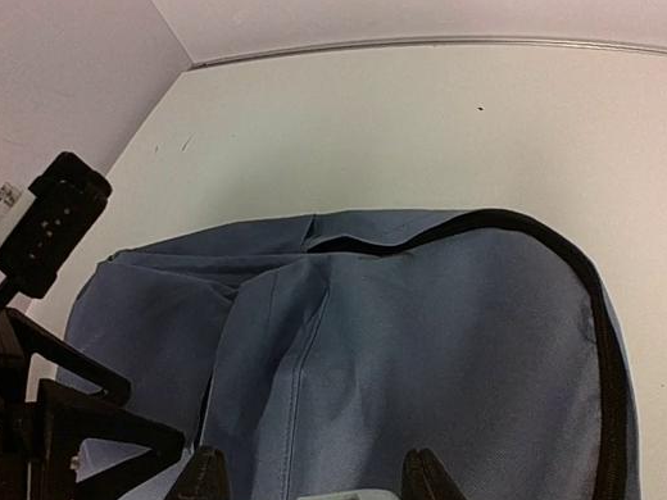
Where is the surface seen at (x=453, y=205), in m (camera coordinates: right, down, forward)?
(0.108, -0.040, 0.386)

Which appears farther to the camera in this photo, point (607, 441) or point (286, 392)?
point (286, 392)

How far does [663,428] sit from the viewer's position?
227mm

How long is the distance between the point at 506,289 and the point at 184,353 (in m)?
0.18

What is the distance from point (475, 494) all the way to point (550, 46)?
1.660 ft

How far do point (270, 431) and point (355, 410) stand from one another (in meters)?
0.05

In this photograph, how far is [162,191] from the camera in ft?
1.82

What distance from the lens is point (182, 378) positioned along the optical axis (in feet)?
0.77

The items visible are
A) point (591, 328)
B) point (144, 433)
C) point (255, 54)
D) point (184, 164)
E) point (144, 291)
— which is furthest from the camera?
point (255, 54)

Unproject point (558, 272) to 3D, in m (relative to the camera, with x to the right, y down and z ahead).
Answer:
(0.120, 0.012, 0.215)

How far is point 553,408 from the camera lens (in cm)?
18.2

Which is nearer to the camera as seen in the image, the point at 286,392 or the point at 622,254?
the point at 286,392

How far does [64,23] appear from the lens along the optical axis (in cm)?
53.3

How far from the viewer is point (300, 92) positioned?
1.851 feet

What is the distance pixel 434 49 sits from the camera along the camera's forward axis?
524 mm

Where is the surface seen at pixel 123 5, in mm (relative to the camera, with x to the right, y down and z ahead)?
(-359, -418, 619)

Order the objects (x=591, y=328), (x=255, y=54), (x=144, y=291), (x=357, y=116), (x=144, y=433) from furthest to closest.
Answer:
(x=255, y=54) → (x=357, y=116) → (x=144, y=291) → (x=591, y=328) → (x=144, y=433)

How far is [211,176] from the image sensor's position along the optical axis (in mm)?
533

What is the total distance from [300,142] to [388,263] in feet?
0.88

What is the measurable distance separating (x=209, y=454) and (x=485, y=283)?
187 millimetres

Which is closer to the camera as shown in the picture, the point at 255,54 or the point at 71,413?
the point at 71,413

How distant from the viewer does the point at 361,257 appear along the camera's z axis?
11.54 inches

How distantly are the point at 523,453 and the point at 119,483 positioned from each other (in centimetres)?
17.5
